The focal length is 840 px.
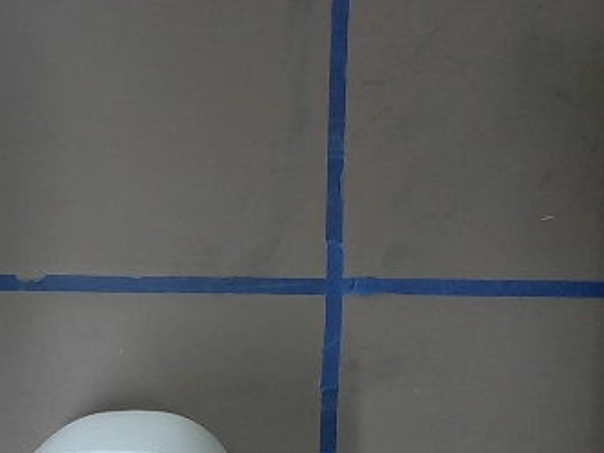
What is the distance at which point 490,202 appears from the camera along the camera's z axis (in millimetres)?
514

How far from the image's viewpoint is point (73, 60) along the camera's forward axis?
486 mm

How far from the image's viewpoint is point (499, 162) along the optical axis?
0.514m

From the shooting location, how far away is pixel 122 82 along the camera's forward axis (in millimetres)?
489

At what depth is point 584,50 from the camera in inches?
20.38

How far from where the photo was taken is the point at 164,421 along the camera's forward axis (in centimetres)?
46.9

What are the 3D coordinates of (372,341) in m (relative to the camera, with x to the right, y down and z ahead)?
(0.042, 0.069, 0.509)

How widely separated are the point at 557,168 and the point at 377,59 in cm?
12.4

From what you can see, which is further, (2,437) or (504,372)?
(504,372)

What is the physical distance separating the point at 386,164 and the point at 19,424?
0.270 m

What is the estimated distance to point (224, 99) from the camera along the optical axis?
19.53 inches

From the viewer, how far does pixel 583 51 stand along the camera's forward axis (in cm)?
51.7

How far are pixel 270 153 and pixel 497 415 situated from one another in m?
0.209

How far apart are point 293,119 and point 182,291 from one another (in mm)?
121

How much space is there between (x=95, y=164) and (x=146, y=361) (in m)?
0.121

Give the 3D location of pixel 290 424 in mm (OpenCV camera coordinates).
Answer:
(-7, 120, 505)

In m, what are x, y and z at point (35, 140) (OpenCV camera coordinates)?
(-0.156, -0.051, 0.484)

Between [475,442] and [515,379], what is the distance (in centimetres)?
4.5

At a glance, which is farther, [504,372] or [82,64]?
[504,372]

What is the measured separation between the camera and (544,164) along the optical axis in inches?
20.35
